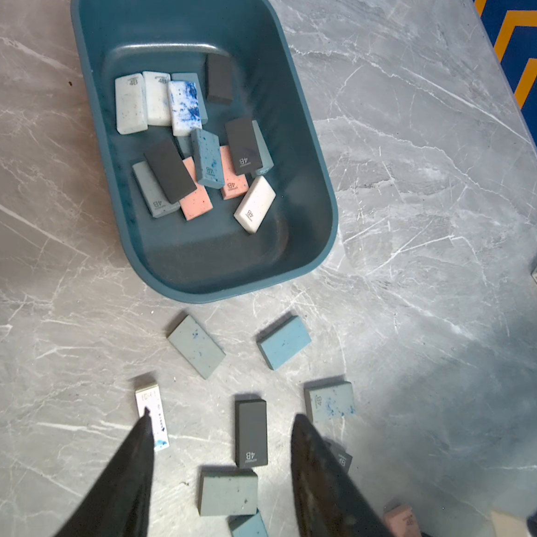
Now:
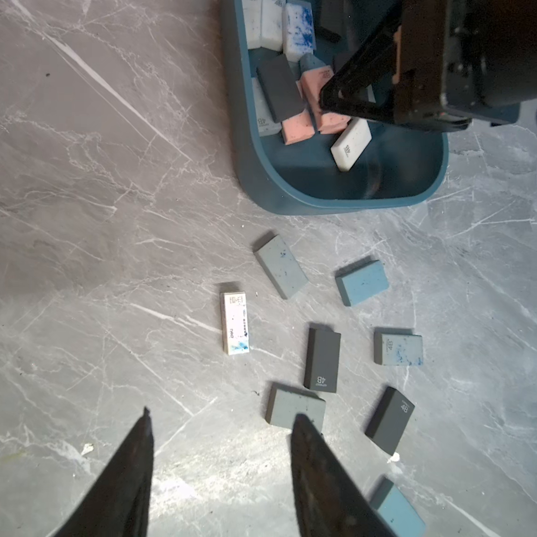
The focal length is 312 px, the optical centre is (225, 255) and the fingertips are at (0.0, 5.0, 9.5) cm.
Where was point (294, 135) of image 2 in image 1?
[193, 212]
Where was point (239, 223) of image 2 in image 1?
[148, 309]
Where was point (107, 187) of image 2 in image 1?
out of view
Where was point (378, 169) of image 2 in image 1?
[285, 225]
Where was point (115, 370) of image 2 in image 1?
[26, 498]
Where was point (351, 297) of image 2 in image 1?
[272, 361]
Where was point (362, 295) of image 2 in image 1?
[283, 356]
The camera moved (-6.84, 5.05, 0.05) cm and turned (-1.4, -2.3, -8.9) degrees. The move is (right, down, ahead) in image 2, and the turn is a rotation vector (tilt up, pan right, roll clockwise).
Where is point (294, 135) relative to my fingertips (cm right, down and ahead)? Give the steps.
Same point in image 1: (193, 212)
Lens distortion: small
Without the rotation = (193, 212) rotated by (1.4, 2.3, 8.9) degrees = (213, 201)
Disparity in x = 213 - 294 = -81 px
Pixels from centre = 213 - 225 = -12 px
Depth = (focal length * move right - pixels from centre * move ahead) / disparity = (312 * (-6.84) - (-12) * 0.05) / (-81) = (-2134.08 - (-0.6)) / (-81) = -2133.48 / (-81) = 26.3 cm
Right of the camera ~ 5.9 cm
Down from the camera ~ -9.5 cm
Offset = (right, down, depth) - fingertips = (5.9, -9.5, 26.3) - (0.0, 5.0, 9.5) = (5.9, -14.5, 16.8) cm
Between the fingers? no
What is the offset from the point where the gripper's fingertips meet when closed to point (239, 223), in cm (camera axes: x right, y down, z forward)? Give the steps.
Same point in image 1: (148, 309)
Lens distortion: small
Without the rotation = (148, 309) rotated by (1.4, 2.3, 8.9) degrees = (155, 289)
Disparity in x = 155 - 239 = -84 px
Pixels from centre = 155 - 225 = -70 px
Depth = (focal length * move right - pixels from centre * move ahead) / disparity = (312 * (-6.84) - (-70) * 0.05) / (-84) = (-2134.08 - (-3.5)) / (-84) = -2130.58 / (-84) = 25.4 cm
Right of the camera = (x - centre x) * depth / focal length = (239 - 225) * 25.4 / 312 = 1.1 cm
Down from the camera = (y - centre y) * depth / focal length = (223 - 255) * 25.4 / 312 = -2.6 cm
Offset = (right, down, depth) - fingertips = (1.1, -2.6, 25.4) - (0.0, 5.0, 9.5) = (1.1, -7.6, 15.9) cm
Between the fingers? no
